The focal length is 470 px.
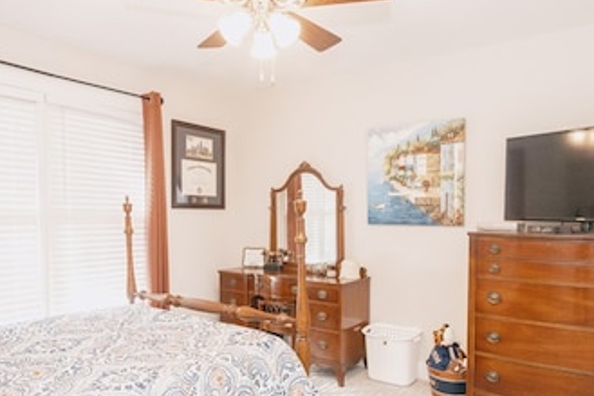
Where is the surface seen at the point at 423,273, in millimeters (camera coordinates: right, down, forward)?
(1010, 612, 3704)

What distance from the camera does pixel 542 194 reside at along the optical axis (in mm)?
2821

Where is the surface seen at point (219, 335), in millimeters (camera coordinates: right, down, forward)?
(-390, 703, 2375)

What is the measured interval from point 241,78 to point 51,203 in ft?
6.14

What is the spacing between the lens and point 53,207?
11.0 feet

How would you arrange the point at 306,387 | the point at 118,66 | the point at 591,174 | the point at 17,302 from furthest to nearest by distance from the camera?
the point at 118,66
the point at 17,302
the point at 591,174
the point at 306,387

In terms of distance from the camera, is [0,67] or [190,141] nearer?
[0,67]

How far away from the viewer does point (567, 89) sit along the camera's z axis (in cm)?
314

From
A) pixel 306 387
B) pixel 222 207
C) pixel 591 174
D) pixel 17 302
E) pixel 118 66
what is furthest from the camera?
pixel 222 207

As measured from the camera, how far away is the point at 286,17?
6.48 feet

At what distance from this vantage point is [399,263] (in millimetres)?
3825

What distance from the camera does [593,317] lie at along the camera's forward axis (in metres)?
2.46

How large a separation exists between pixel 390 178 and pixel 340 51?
3.47ft

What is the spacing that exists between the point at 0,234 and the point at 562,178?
3.48m

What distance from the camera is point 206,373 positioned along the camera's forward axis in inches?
73.7

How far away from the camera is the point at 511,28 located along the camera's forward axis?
3120 millimetres

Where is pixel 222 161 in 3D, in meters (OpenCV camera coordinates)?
(-0.70, -0.33, 4.61)

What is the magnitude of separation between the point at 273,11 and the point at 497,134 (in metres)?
2.09

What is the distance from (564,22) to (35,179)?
360 centimetres

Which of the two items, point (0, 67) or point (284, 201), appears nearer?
point (0, 67)

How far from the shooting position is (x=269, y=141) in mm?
4559

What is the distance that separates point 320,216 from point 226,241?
1.05m

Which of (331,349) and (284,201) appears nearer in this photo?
(331,349)
